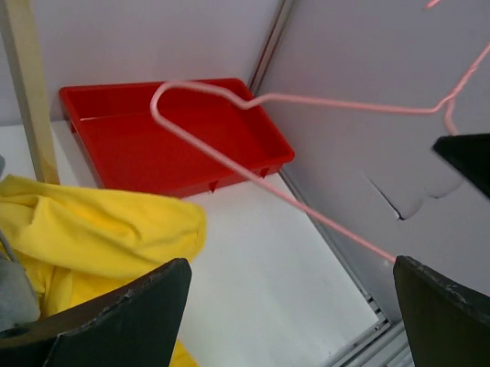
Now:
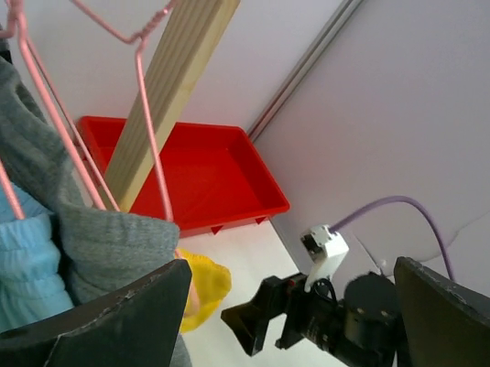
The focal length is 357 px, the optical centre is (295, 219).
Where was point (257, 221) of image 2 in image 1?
[262, 174]
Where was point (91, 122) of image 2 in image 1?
[71, 93]
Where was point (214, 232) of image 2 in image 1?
[213, 189]
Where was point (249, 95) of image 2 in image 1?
[237, 39]
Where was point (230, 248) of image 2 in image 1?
[231, 205]
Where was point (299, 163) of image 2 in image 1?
[301, 106]
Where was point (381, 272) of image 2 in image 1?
[398, 214]
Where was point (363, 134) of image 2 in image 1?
[360, 58]
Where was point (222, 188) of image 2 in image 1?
[222, 145]
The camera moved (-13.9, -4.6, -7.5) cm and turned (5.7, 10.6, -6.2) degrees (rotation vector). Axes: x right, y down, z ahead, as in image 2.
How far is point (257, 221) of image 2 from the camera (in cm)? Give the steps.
In image 1: (262, 174)
Lens distortion: small
Without the rotation = (262, 174) rotated by (-5.7, -10.6, 6.2) degrees = (197, 202)
Disparity in x = 197 - 257 = -60 px
Pixels from centre = 197 - 295 = -98 px
Depth = (focal length · move right - pixels from centre · move ahead) / disparity = (357 · (-13.9) - (-98) · (-7.5)) / (-60) = (-4962.3 - 735) / (-60) = -5697.3 / (-60) = 95.0 cm
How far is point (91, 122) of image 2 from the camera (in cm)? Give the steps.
In image 1: (71, 93)
Lens distortion: small
Without the rotation = (71, 93) rotated by (-5.7, -10.6, 6.2) degrees = (-8, 87)
Disparity in x = -8 - 91 = -99 px
Pixels from centre = -8 - 295 = -303 px
Depth = (focal length · move right - pixels from centre · move ahead) / disparity = (357 · (-13.9) - (-303) · (-7.5)) / (-99) = (-4962.3 - 2272.5) / (-99) = -7234.8 / (-99) = 73.1 cm
